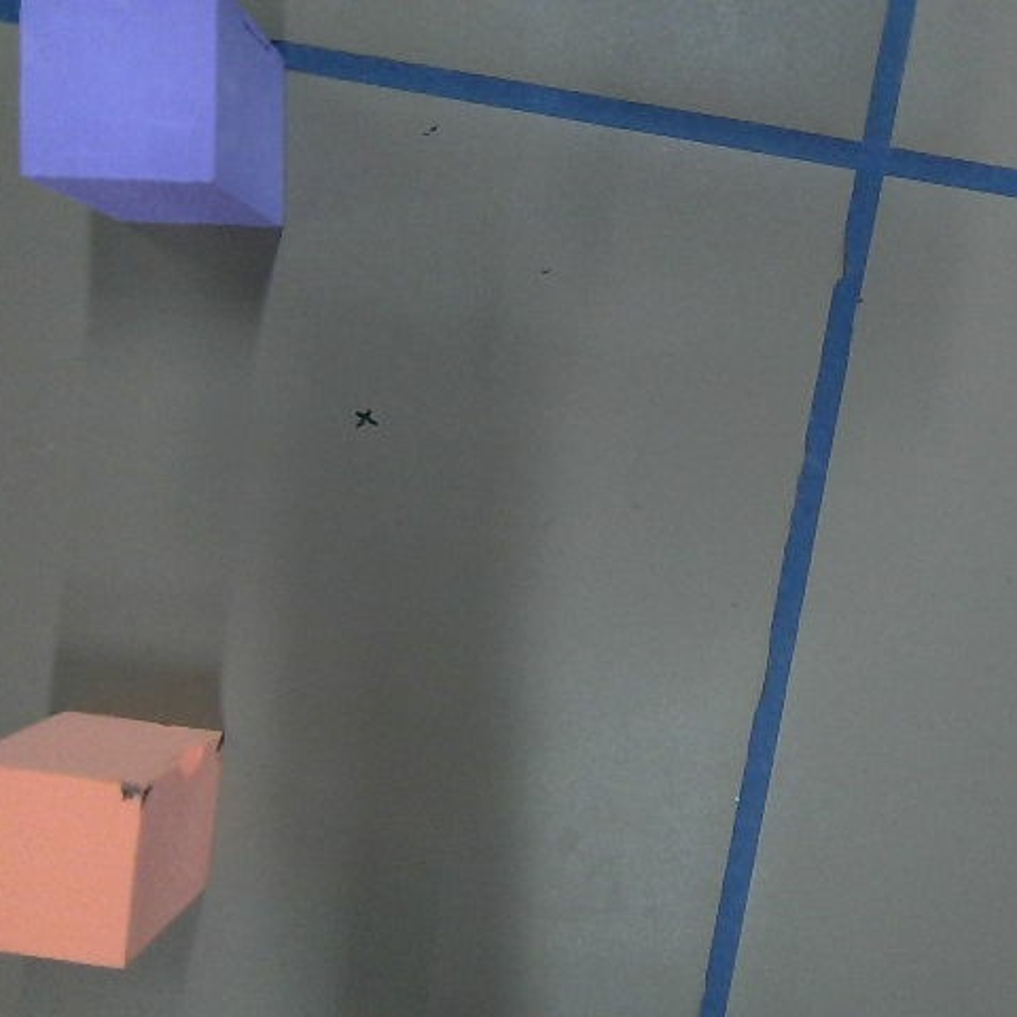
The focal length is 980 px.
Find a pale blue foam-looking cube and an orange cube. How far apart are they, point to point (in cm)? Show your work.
Pale blue foam-looking cube: pixel (151, 96), depth ≈ 29.3 cm
Orange cube: pixel (81, 814), depth ≈ 30.2 cm
Gap across the image ≈ 22.0 cm
Depth gap = 30.2 - 29.3 = 0.9 cm
Distance = √(gap across the image² + depth gap²) = √(22.0² + 0.9²) = 22.0 cm
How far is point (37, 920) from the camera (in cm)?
30.2
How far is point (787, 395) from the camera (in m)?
0.358
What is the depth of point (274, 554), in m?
0.359
